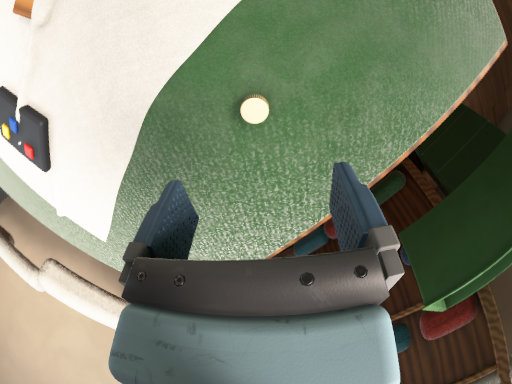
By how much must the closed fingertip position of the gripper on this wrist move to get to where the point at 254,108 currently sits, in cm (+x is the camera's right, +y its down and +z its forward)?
(-0.3, -9.4, 8.3)

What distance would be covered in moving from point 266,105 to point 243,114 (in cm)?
2.8

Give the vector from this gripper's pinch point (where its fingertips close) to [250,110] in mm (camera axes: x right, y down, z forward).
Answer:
(-7, -92, 85)

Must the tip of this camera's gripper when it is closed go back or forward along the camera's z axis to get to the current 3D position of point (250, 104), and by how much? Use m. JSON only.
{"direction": "forward", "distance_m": 0.080}

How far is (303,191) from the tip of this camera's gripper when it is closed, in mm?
196

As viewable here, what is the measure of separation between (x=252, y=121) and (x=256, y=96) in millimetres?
30

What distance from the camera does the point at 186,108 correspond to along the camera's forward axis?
9.06 inches

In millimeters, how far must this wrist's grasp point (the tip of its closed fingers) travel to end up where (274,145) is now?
147

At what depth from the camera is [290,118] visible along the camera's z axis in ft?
0.775

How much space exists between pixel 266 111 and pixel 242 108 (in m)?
0.027

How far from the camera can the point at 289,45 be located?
0.177 m

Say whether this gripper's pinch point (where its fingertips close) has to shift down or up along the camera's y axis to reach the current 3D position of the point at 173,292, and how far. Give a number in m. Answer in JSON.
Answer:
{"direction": "down", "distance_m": 0.033}

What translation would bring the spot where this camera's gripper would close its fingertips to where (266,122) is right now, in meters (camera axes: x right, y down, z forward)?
(0.012, -0.087, 0.110)

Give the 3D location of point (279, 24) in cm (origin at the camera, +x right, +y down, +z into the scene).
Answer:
(2.5, -17.5, 16.2)

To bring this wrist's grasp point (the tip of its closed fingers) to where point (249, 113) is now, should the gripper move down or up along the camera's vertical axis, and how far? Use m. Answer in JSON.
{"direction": "up", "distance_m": 0.090}

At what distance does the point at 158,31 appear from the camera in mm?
162

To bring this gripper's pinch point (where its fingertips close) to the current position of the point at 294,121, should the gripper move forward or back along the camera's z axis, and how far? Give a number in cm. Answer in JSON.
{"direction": "forward", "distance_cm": 10.7}

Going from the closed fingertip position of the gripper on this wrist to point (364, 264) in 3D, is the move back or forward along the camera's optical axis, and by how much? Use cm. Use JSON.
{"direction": "back", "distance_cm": 7.4}

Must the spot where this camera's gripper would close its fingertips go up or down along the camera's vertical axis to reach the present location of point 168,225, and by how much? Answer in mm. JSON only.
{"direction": "down", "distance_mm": 17}

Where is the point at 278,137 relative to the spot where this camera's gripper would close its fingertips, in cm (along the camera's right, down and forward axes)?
(2.8, -7.1, 12.3)
